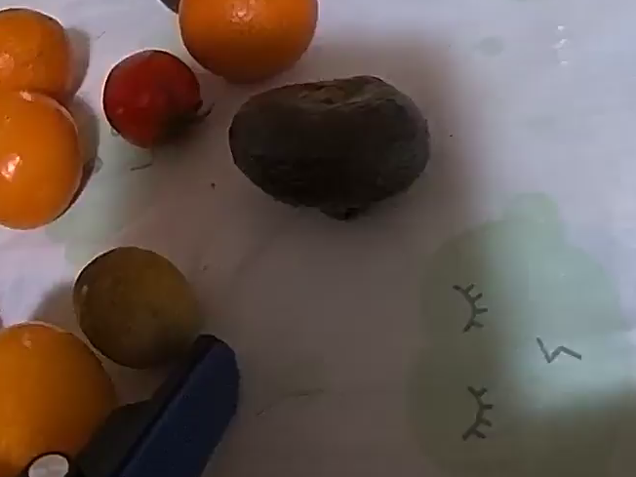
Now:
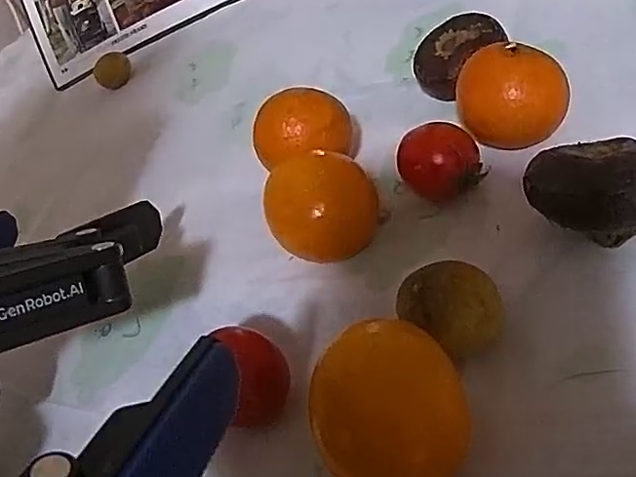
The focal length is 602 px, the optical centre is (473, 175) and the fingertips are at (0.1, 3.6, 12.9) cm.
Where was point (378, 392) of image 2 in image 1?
[7, 432]
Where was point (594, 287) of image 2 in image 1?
[318, 273]
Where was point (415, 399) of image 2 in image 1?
[48, 440]
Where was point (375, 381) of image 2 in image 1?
[5, 418]
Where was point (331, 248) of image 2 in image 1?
[26, 211]
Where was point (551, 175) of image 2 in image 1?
[255, 133]
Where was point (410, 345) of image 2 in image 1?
[61, 368]
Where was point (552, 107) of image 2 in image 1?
[289, 32]
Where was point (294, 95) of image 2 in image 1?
[1, 19]
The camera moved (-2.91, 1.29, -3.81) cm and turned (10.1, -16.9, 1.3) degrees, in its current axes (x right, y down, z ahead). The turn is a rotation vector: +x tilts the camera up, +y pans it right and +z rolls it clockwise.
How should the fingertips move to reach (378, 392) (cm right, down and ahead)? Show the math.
In image 1: (7, 432)
Lens distortion: too large to triangulate
Estimated depth ≈ 12.2 cm
Right of the camera ≈ -2.1 cm
Down from the camera ≈ 4.7 cm
From the fingertips = (right, down, depth) - fingertips = (-2.1, 4.7, 12.2) - (0.1, 3.6, 12.9) = (-2.2, 1.1, -0.7) cm
Would the fingertips close on that exact spot? maybe
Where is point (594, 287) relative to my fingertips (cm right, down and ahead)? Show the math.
In image 1: (318, 273)
Lens distortion: small
Corrected for the turn = (318, 273) rotated by (-10.1, 16.9, -1.3) degrees = (500, 384)
Disparity in y = 384 - 287 = 97 px
Pixels from centre = 384 - 175 = 209 px
Depth = (focal length × move down - pixels from centre × move ahead) / disparity = (602 × 1.29 - 209 × (-3.81)) / 97 = (776.58 - (-796.29)) / 97 = 1572.87 / 97 = 16.2 cm
Right of the camera = (x - centre x) × depth / focal length = (594 - 473) × 16.2 / 602 = 3.3 cm
Down from the camera = (y - centre y) × depth / focal length = (287 - 175) × 16.2 / 602 = 3.0 cm
From the fingertips = (right, down, depth) - fingertips = (3.3, 3.0, 16.2) - (0.1, 3.6, 12.9) = (3.2, -0.6, 3.3) cm
Would the fingertips close on that exact spot? no
